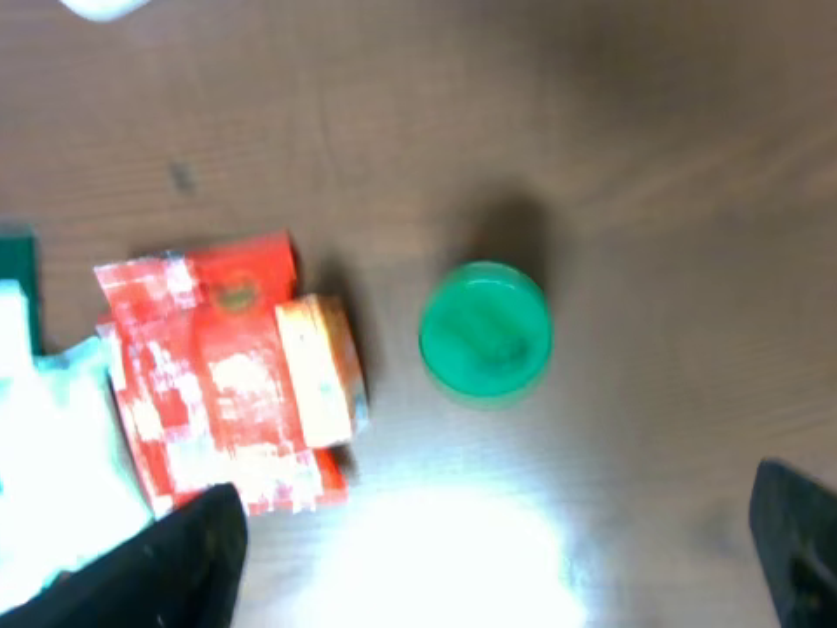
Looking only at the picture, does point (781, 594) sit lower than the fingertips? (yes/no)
Yes.
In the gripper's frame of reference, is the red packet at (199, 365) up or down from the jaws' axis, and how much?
Move 91 millimetres down.
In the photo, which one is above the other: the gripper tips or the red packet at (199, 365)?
In the photo, the red packet at (199, 365) is above the gripper tips.
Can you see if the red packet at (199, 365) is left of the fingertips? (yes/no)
yes
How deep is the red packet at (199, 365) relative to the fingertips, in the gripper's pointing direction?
208 millimetres along the approach axis.
